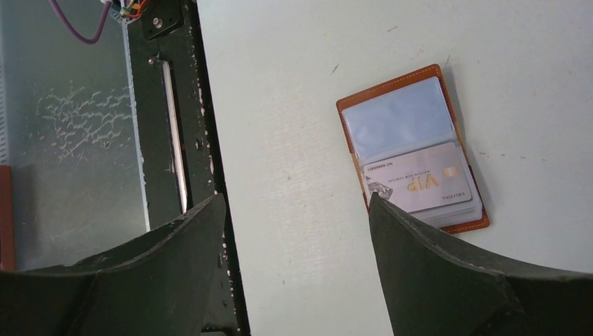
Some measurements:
> If the white VIP card at [419, 180] were slid sideways to the farther side edge of the photo, which edge would it reach, right or left?
left
> If the image were mirrored left to right before planning, on which side, left or right, would the white VIP card at [419, 180] appear?
left
